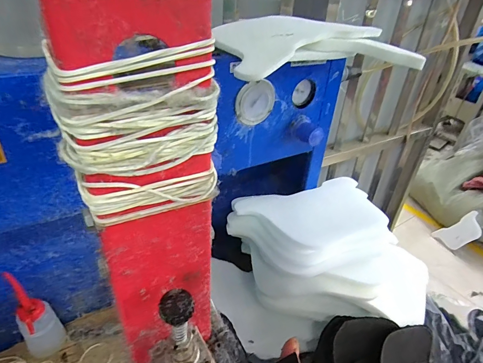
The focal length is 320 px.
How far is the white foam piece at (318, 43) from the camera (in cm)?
37.8
